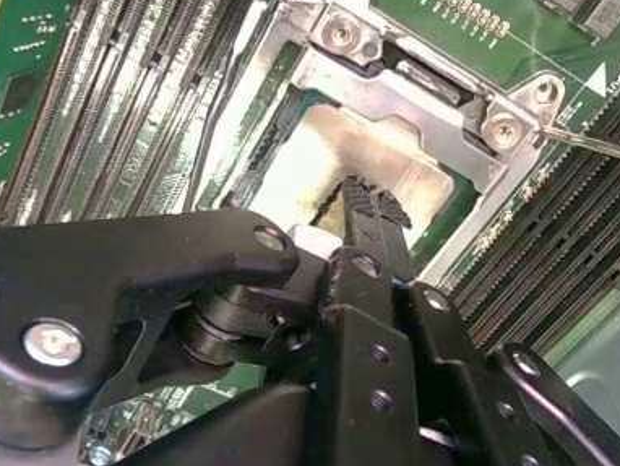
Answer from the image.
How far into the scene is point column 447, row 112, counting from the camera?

Around 15.5 cm.

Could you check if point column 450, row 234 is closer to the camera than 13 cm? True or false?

False.

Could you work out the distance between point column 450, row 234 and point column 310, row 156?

Around 4.5 cm.

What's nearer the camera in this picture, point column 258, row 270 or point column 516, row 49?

Point column 258, row 270.

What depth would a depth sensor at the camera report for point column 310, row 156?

Around 16.0 cm.

